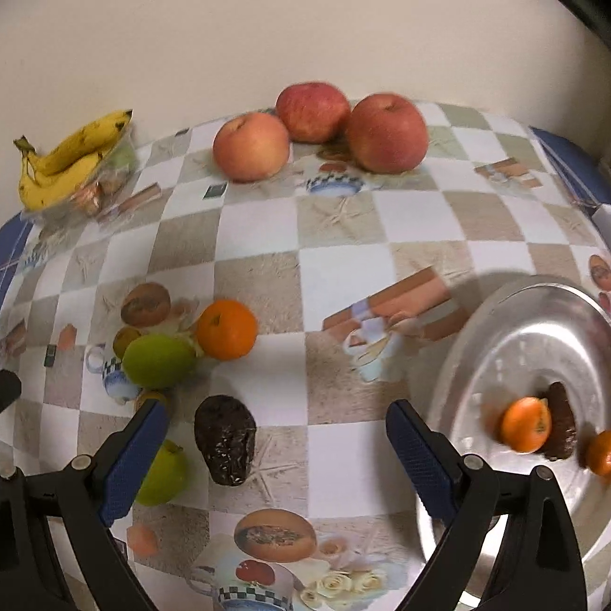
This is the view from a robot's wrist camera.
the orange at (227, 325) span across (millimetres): 37
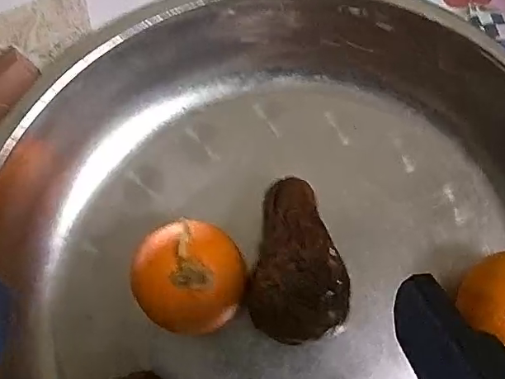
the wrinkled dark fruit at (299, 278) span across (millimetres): 27
